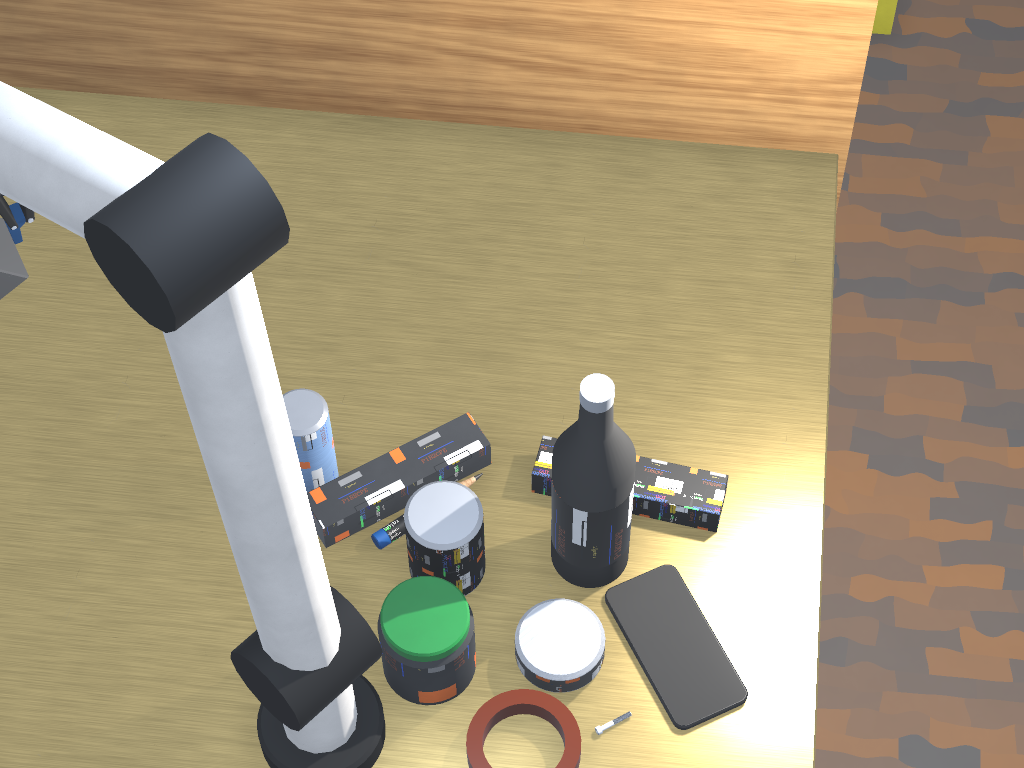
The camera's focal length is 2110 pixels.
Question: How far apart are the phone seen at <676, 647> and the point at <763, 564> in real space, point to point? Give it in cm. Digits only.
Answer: 13

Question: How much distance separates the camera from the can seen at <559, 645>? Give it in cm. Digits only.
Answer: 198

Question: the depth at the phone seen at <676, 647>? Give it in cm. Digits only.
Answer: 200

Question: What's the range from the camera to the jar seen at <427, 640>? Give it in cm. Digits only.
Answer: 190

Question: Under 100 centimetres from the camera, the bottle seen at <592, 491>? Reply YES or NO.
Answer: NO

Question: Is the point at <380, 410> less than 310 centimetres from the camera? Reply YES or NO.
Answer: YES

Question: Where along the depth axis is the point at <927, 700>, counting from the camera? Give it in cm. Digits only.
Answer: 267

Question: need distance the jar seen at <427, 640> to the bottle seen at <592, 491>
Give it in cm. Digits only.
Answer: 20

